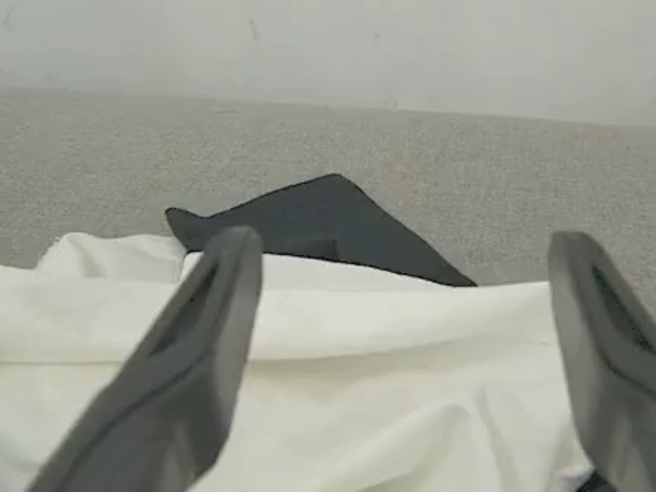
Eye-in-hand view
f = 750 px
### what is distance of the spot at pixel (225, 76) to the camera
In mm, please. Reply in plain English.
From the lens, the spot at pixel (225, 76) is about 678 millimeters away.

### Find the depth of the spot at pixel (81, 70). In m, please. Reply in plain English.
The spot at pixel (81, 70) appears at a camera distance of 0.708 meters.

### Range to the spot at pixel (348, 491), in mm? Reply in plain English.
The spot at pixel (348, 491) is at a depth of 230 millimeters.

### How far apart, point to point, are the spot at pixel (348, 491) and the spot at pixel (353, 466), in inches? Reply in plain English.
distance from the spot at pixel (348, 491) to the spot at pixel (353, 466) is roughly 0.3 inches

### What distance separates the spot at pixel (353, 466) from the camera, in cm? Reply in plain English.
In camera coordinates, the spot at pixel (353, 466) has a depth of 23.0 centimeters.

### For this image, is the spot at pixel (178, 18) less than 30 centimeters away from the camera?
no

